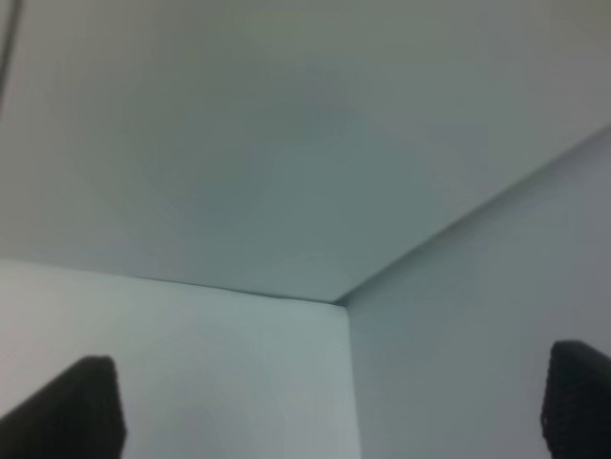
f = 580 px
What's the distance from my viewpoint to pixel (x=312, y=354) (centimeters)? Format: JSON
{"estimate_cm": 68.0}

Quick check: how far is pixel (x=151, y=309) from pixel (x=538, y=284) (centimeters)? Format: JSON
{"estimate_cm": 37.8}

How far into the scene is pixel (x=120, y=315), counting from the camera (centimeters)? Format: JSON
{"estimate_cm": 59.0}

